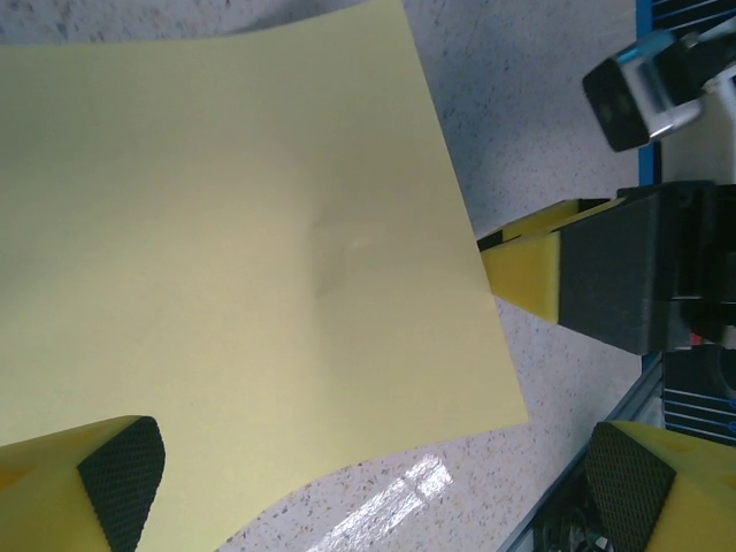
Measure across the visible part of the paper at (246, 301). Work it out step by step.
True size: about 19.6 cm
Endpoints: (213, 39), (272, 503)
Apparent size = sqrt((272 - 213)^2 + (503 - 39)^2) = 468 px
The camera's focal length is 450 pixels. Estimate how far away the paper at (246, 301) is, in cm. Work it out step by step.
Distance from the camera = focal length * true size / apparent size = 450 * 19.6 / 468 = 18.8 cm
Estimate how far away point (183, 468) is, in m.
0.170
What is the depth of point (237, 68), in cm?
17.9
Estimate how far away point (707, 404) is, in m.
0.620
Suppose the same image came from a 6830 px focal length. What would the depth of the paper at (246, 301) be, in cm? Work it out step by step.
Distance from the camera = focal length * true size / apparent size = 6830 * 19.6 / 468 = 286.0 cm
